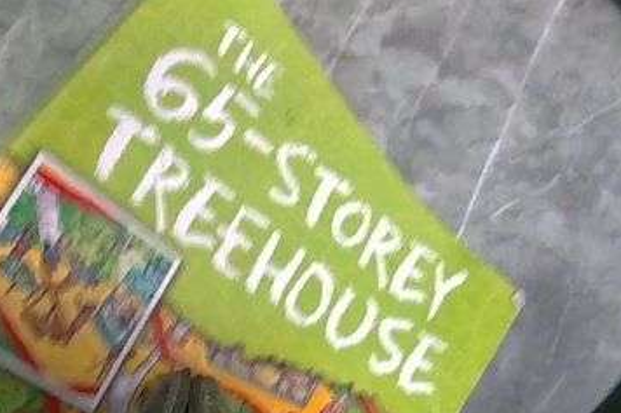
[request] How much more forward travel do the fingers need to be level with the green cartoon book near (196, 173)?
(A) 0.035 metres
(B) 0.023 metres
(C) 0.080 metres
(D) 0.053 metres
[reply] (A) 0.035 metres
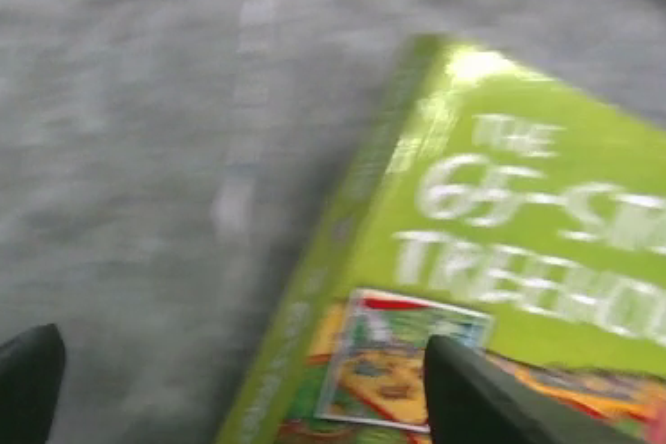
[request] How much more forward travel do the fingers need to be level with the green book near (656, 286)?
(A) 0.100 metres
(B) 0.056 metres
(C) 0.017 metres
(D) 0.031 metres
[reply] (D) 0.031 metres
